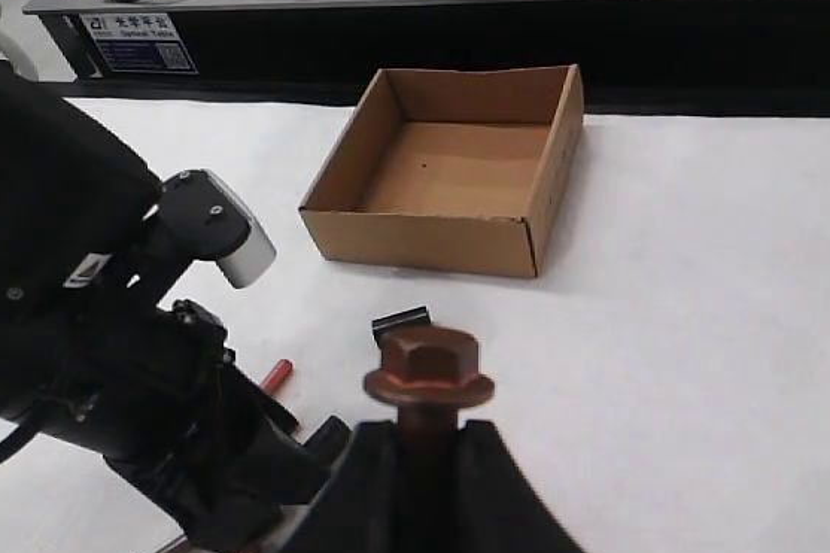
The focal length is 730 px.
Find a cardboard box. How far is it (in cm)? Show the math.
Location: (459, 169)
Edge pixels: (332, 152), (569, 173)
Size in pixels = √((569 − 332)² + (173 − 152)²) = 238 px
Physical size ≈ 15.4 cm
Depth = focal length × physical size / size in pixels = 730 × 15.4 / 238 = 47.2 cm
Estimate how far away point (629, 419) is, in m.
0.360
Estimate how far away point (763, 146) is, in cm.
45.9
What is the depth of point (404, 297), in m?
0.445
